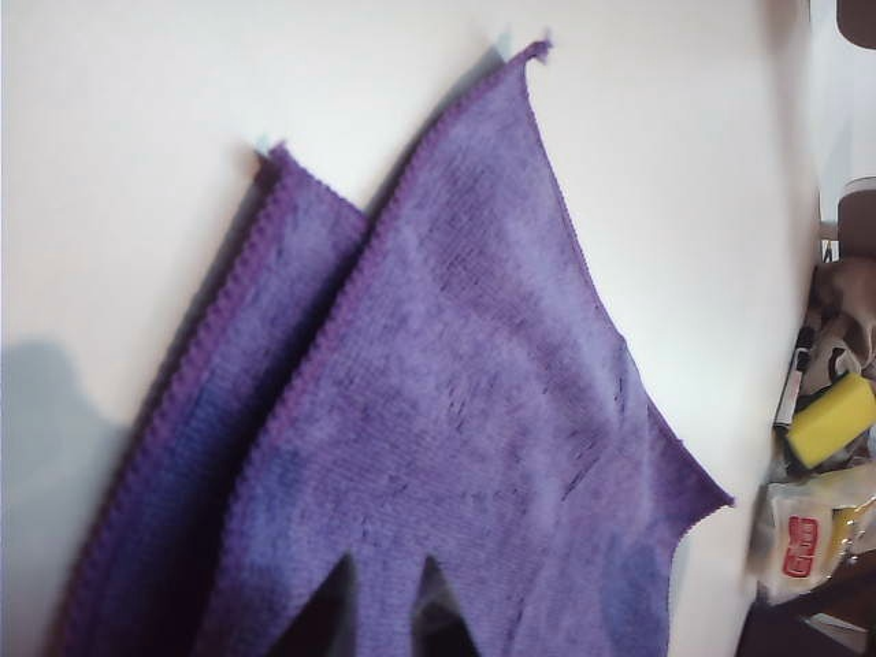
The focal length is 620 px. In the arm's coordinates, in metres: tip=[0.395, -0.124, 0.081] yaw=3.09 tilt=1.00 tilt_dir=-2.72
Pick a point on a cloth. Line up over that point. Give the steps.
Cloth: pixel (463, 424)
Going straight down, the gripper lands at: (253, 522)
Gap right in the picture ≈ 0.069 m
Gap up in the picture ≈ 0.004 m
Picture right, in the arm's axes = (cos(yaw), sin(yaw)) = (cos(3.09), sin(3.09)) = (-0.999, 0.052)
Picture up, in the arm's axes = (-sin(yaw), cos(yaw)) = (-0.052, -0.999)
Move = gap right * picture right + gap up * picture up = 0.069 * (-0.999, 0.052) + 0.004 * (-0.052, -0.999) = (-0.069, 0.000) m
Goal = tip + move = (0.395, -0.124) + (-0.069, 0.000) = (0.326, -0.124) m
Length of the move = sqrt((-0.069)^2 + 0.000^2) = 0.069 m
Already lined up (within 0.02 m)? 0.069 >= 0.02, so no
